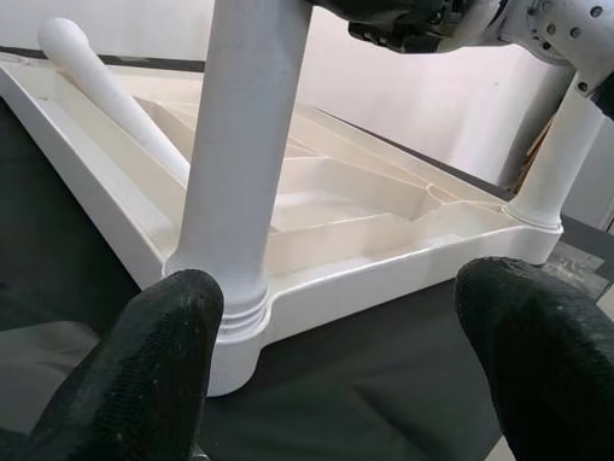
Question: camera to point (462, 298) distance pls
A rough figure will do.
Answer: around 0.10 m

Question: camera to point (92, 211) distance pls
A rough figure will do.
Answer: around 0.33 m

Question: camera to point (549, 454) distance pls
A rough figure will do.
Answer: around 0.07 m

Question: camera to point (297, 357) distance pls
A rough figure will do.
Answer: around 0.27 m

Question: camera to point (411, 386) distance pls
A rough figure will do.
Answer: around 0.27 m

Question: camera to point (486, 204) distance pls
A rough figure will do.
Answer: around 0.47 m

